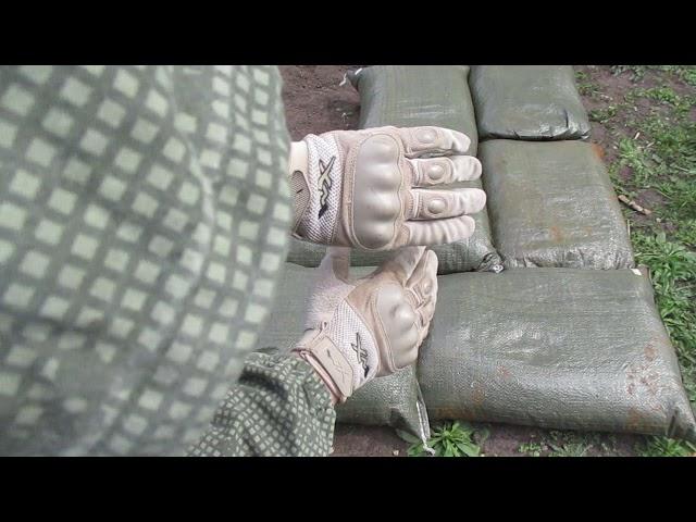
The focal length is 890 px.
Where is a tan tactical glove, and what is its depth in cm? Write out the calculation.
Pixel: (384, 188)
Edge pixels: (293, 188), (482, 190)
Size in pixels = sqrt((482 - 293)^2 + (190 - 188)^2) = 189 px
Actual size ≈ 20.9 cm
Depth = focal length * actual size / size in pixels = 890 * 20.9 / 189 = 98.4 cm
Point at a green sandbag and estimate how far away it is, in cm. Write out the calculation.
Pixel: (407, 111)
Edge pixels: (413, 65), (439, 272)
Size in pixels = sqrt((439 - 413)^2 + (272 - 65)^2) = 209 px
Actual size ≈ 36.2 cm
Depth = focal length * actual size / size in pixels = 890 * 36.2 / 209 = 154.2 cm
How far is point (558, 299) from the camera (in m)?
1.292
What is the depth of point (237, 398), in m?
0.883
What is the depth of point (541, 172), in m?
1.443
